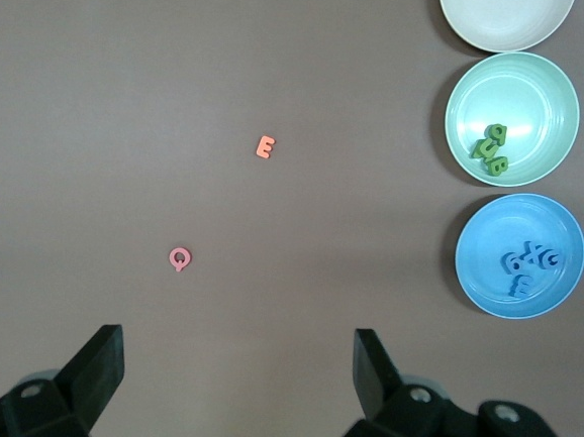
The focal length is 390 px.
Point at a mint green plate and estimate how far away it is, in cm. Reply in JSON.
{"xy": [517, 91], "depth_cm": 59.1}
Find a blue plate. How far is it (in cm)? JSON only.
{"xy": [519, 250], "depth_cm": 61.3}
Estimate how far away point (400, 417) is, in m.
0.095
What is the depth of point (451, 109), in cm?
58.2
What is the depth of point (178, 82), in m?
0.603
